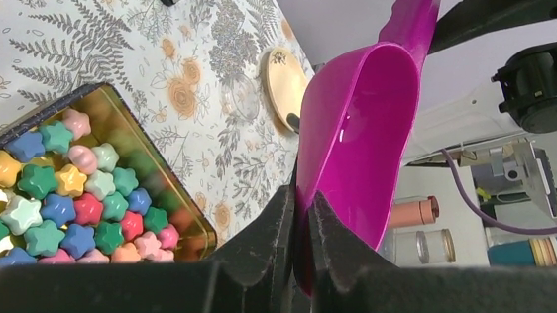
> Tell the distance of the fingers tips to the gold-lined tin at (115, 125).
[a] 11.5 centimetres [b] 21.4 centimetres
[b] 21.4 centimetres
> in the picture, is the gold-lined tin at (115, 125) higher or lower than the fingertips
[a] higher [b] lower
[a] higher
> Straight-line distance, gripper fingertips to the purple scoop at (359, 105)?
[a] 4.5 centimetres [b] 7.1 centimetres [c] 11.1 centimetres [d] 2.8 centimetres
[b] 7.1 centimetres
